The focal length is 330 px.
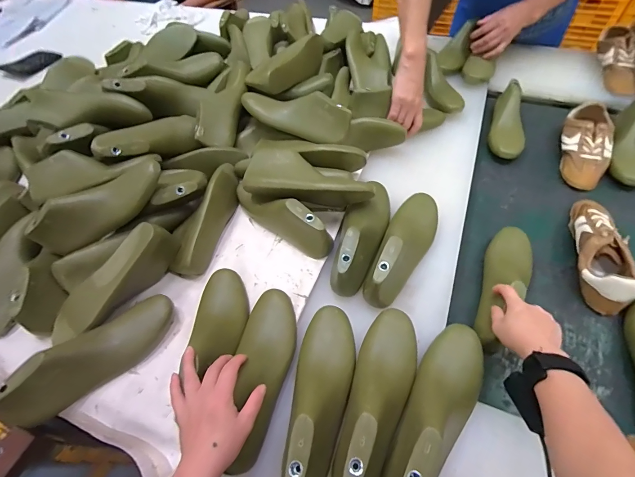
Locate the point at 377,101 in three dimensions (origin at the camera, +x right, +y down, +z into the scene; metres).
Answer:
(0.138, -0.316, 0.757)

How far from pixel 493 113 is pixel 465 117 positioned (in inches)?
4.42

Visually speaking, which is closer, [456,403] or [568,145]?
[456,403]

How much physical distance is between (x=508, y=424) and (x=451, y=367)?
0.103 meters

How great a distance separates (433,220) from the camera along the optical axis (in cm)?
61.1

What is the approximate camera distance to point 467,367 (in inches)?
17.93

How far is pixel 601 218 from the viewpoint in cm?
61.0

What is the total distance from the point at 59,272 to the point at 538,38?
4.504 ft

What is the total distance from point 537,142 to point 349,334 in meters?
0.702

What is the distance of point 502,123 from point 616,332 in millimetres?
522

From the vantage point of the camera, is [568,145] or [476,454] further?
[568,145]

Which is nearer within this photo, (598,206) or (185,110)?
(598,206)

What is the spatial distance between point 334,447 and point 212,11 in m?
1.549

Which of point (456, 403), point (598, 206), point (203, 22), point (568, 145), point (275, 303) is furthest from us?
point (203, 22)

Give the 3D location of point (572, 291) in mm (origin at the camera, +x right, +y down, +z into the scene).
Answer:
(467, 98, 604)

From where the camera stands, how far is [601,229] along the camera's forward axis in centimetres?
58.2

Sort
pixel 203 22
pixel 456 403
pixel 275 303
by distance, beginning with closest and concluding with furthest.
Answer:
1. pixel 456 403
2. pixel 275 303
3. pixel 203 22

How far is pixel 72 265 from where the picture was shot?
22.20 inches

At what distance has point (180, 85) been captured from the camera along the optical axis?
768 mm

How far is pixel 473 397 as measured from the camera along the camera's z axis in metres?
0.446

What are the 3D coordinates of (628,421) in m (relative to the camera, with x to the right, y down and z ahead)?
(0.455, 0.268, 0.482)

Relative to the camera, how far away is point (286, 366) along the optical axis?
49.2 centimetres

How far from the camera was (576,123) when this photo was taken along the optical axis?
78.3 cm
